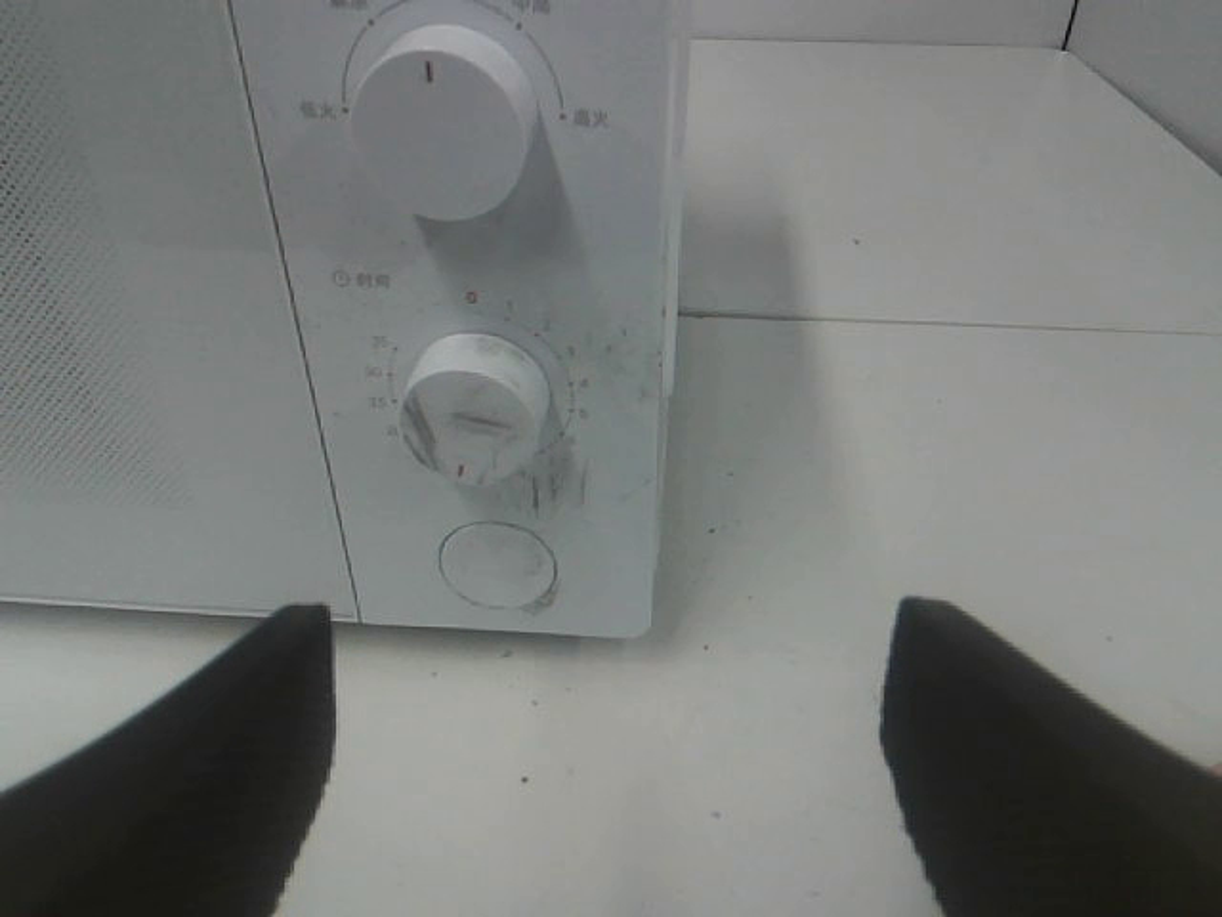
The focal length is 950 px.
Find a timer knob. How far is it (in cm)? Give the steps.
Location: (443, 123)
Edges: (380, 190), (513, 57)
Apparent size = √((513 - 380)² + (190 - 57)²) = 188 px
Real size ≈ 4.0 cm
Distance from the camera = focal length × real size / apparent size = 950 × 4.0 / 188 = 20.2 cm
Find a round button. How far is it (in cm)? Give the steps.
Location: (499, 564)
Edges: (442, 566), (556, 566)
Apparent size = 556 - 442 = 114 px
Real size ≈ 3.5 cm
Distance from the camera = focal length × real size / apparent size = 950 × 3.5 / 114 = 29.2 cm
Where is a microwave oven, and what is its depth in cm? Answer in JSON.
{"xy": [340, 253], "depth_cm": 23.6}
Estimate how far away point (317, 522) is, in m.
0.288
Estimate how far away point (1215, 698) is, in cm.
30.6
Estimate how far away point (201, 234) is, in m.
0.238
